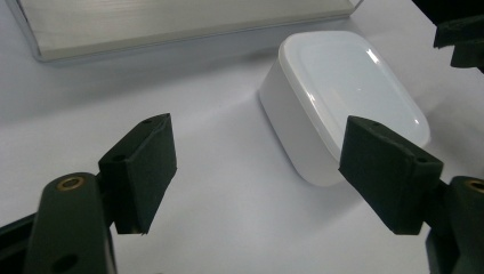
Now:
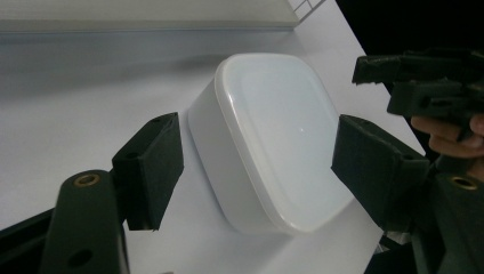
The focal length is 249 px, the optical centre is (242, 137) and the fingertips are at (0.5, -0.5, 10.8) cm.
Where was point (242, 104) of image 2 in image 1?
[303, 70]
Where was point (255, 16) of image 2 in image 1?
[309, 9]
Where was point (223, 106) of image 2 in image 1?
[288, 76]
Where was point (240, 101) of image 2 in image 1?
[301, 67]
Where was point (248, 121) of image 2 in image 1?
[309, 83]
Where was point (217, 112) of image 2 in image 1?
[283, 81]
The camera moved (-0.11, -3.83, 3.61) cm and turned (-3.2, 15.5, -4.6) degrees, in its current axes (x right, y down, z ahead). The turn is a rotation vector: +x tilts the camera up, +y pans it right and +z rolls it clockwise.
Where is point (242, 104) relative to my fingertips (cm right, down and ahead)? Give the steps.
In image 1: (303, 70)
Lens distortion: small
With the camera's turn undone = (303, 70) rotated by (3.2, -15.5, 4.6) degrees = (241, 60)
Shift in y = 60 - 104 = -44 px
Pixels from centre = 60 - 137 = -77 px
Depth = (focal length × move down - pixels from centre × move ahead) / shift = (249 × (-3.83) - (-77) × 3.61) / (-44) = (-953.67 - (-277.97)) / (-44) = -675.7 / (-44) = 15.4 cm
Right of the camera = (x - centre x) × depth / focal length = (242 - 242) × 15.4 / 249 = 0.0 cm
Down from the camera = (y - centre y) × depth / focal length = (104 - 137) × 15.4 / 249 = -2.0 cm
From the fingertips = (right, down, depth) - fingertips = (0.0, -2.0, 15.4) - (0.5, -0.5, 10.8) = (-0.5, -1.5, 4.6) cm
If I closed now, would that point be between the fingertips? no
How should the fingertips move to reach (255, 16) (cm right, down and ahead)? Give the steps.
In image 1: (309, 9)
Lens distortion: small
With the camera's turn undone = (309, 9) rotated by (3.2, -15.5, 4.6) degrees = (251, 0)
Shift in y = 0 - 16 = -16 px
Pixels from centre = 0 - 137 = -137 px
Depth = (focal length × move down - pixels from centre × move ahead) / shift = (249 × (-3.83) - (-137) × 3.61) / (-16) = (-953.67 - (-494.57)) / (-16) = -459.1 / (-16) = 28.7 cm
Right of the camera = (x - centre x) × depth / focal length = (255 - 242) × 28.7 / 249 = 1.5 cm
Down from the camera = (y - centre y) × depth / focal length = (16 - 137) × 28.7 / 249 = -13.9 cm
From the fingertips = (right, down, depth) - fingertips = (1.5, -13.9, 28.7) - (0.5, -0.5, 10.8) = (1.0, -13.4, 17.9) cm
If I closed now, would that point be between the fingertips? no
